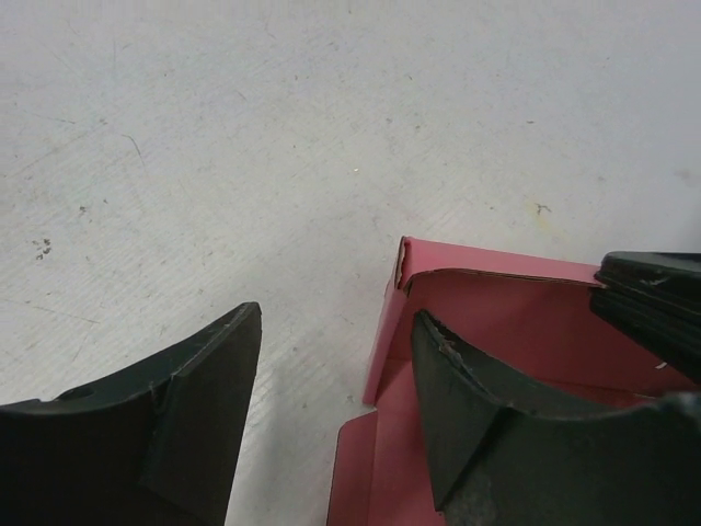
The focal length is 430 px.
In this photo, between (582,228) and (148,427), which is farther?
(582,228)

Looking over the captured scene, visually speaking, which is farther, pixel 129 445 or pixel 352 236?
pixel 352 236

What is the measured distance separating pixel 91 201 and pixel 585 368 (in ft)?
0.836

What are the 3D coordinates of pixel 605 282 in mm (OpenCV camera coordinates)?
(79, 4, 132)

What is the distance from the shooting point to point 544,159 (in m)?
0.255

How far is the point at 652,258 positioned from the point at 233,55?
25.4 cm

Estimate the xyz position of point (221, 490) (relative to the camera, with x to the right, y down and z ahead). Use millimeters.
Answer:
(-33, 57, 110)

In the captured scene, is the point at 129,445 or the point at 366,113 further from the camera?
the point at 366,113

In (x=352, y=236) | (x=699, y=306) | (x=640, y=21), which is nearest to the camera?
(x=699, y=306)

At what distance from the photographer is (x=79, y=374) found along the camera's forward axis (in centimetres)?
19.2

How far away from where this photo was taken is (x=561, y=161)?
25.5 centimetres

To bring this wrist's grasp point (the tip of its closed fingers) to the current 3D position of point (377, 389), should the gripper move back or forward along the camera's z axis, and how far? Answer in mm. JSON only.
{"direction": "forward", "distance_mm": 41}

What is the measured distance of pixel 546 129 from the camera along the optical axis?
264 mm

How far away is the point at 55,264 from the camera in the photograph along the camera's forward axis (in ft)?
0.692

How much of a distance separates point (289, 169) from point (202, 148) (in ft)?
0.169

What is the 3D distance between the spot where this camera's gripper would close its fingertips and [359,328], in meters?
0.061

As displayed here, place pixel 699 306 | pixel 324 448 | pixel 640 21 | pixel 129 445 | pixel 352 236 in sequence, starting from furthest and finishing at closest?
pixel 640 21 → pixel 352 236 → pixel 324 448 → pixel 699 306 → pixel 129 445

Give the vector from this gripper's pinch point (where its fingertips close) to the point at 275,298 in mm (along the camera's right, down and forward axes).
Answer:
(-31, -2, 62)

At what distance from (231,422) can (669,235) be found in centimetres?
25.4

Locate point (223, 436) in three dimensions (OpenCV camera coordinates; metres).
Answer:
(-0.032, 0.044, 0.111)

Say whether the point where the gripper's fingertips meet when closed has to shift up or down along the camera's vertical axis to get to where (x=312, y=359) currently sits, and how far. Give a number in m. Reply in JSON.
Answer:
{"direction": "down", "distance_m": 0.026}

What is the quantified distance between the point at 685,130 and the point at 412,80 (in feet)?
0.580

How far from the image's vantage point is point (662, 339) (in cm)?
11.7

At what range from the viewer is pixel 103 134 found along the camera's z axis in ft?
0.794

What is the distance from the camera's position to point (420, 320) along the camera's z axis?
13.3cm

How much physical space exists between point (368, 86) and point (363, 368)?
174 millimetres

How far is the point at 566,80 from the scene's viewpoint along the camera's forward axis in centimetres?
28.1
